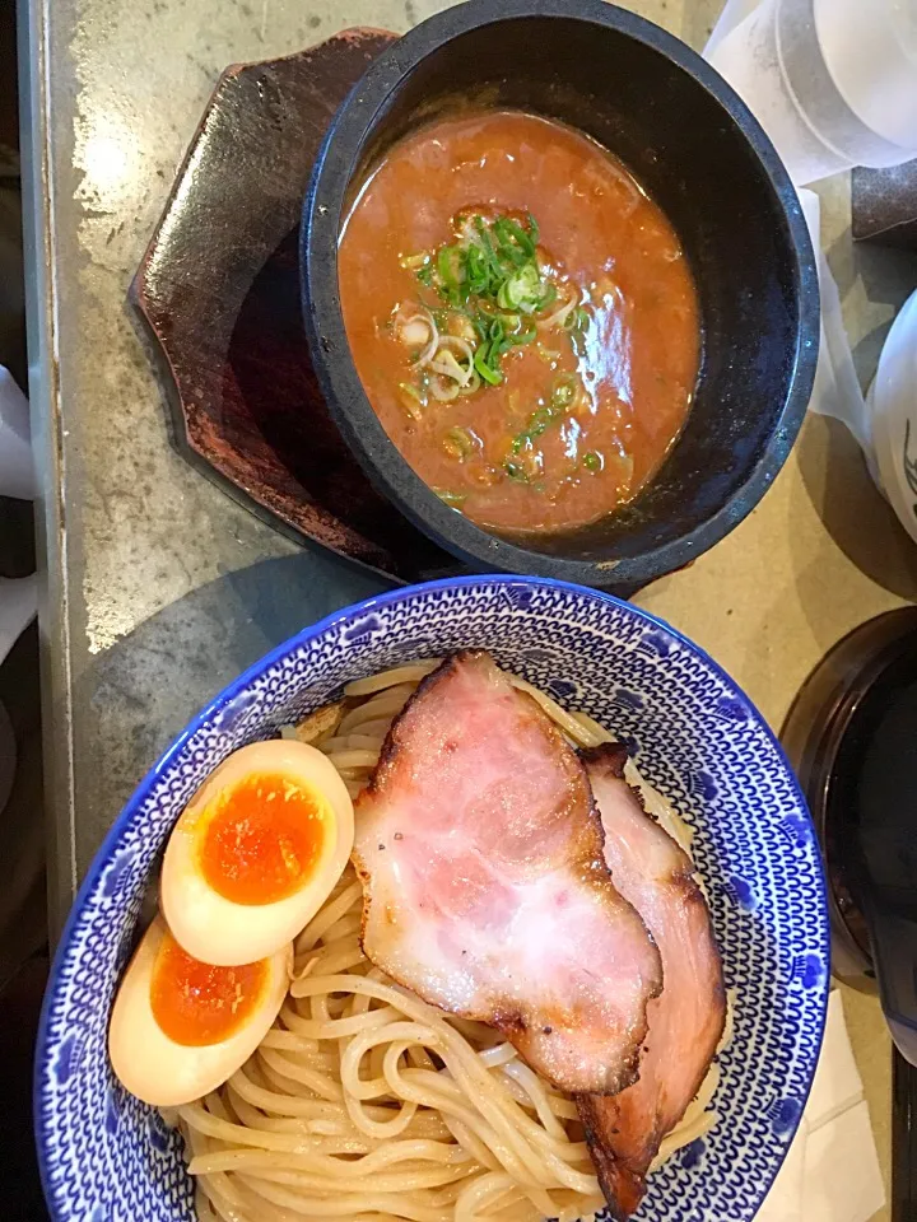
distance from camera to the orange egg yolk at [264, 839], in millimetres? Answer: 383 millimetres or so.
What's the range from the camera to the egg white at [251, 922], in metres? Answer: The depth is 0.378 metres.
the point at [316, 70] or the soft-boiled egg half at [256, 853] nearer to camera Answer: The soft-boiled egg half at [256, 853] sits closer.
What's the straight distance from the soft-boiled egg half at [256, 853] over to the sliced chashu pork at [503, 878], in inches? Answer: Best guess: 2.7 inches.
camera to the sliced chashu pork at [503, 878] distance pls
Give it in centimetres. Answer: About 41.0 centimetres from the camera.
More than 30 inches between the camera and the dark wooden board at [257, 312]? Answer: no
